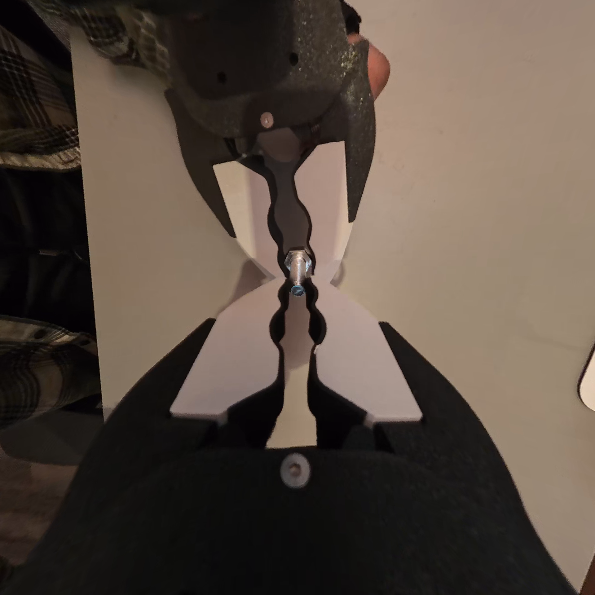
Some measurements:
What's the camera's distance to point column 335, row 349 in cm?
=> 8.3 cm
does point column 431, row 90 sit further than 30 cm away from the lens
=> No
Which of these two is further from the camera: point column 448, row 60, point column 279, row 120?
=> Point column 448, row 60
Tell me how far into the scene point column 10, row 134 sits, measured from the camera. (Unit: cm)
=> 23.3 cm
Does point column 213, row 5 fall at a range of less than 21 cm from the camera?
=> Yes
Depth estimate for point column 530, row 288, please. (Unit: cm)
=> 23.8 cm
